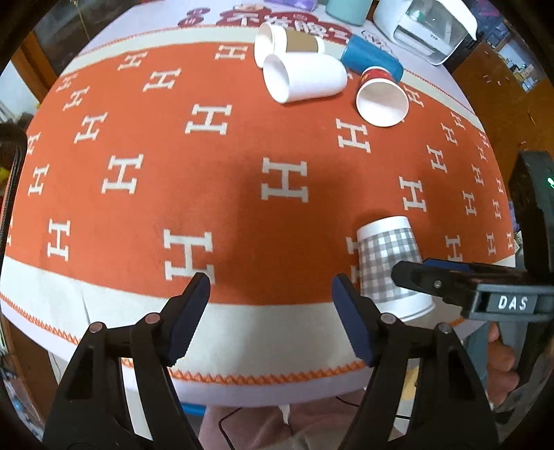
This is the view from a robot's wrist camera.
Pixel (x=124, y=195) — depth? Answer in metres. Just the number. 0.180
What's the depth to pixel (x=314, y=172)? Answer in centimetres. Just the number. 21.8
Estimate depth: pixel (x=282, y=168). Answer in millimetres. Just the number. 213
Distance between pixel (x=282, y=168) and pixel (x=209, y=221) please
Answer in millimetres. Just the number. 90
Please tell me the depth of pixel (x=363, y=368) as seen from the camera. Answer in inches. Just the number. 6.8
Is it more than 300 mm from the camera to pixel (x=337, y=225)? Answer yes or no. No.
